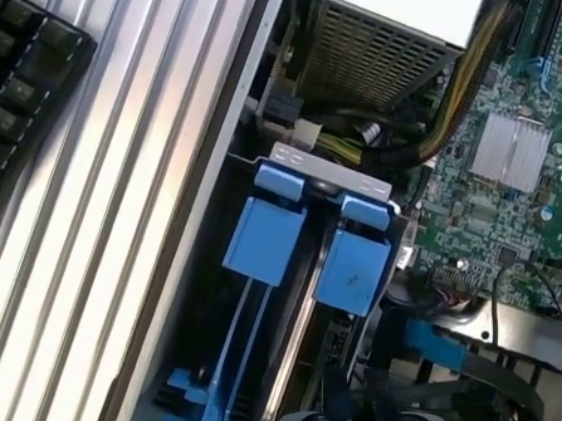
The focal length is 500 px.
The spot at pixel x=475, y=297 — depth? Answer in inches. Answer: Depth: 12.0 inches.
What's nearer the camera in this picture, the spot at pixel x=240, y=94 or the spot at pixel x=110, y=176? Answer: The spot at pixel x=240, y=94 is closer to the camera.
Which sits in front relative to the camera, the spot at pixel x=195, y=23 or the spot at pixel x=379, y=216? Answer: The spot at pixel x=379, y=216.
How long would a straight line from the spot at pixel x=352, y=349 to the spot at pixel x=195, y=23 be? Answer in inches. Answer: ~9.6 inches
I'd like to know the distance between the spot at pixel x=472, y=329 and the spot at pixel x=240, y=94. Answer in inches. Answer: Estimated: 9.6 inches.
